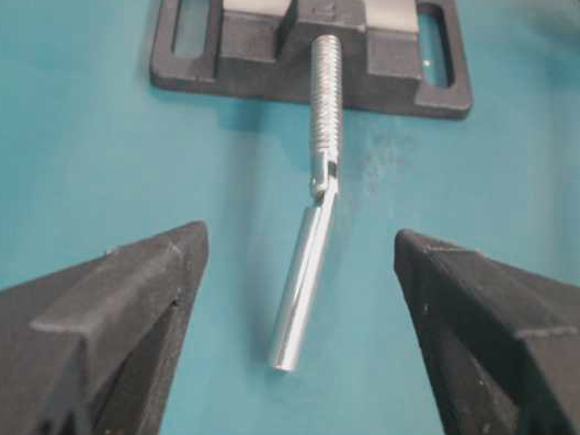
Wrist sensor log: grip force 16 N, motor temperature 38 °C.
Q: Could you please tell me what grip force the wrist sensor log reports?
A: The log reports a grip force of 16 N.
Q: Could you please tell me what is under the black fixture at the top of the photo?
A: A teal, flat surface is under the black fixture.
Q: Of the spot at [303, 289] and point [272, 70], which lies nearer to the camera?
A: From the camera's viewpoint, the closer of the spot at [303, 289] and point [272, 70] is the spot at [303, 289].
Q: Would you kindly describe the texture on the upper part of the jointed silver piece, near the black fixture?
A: It has closely spaced ridges like a screw thread.
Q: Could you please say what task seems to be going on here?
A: The gripper seems to be lining up to grasp the jointed metal piece between its two fingers.
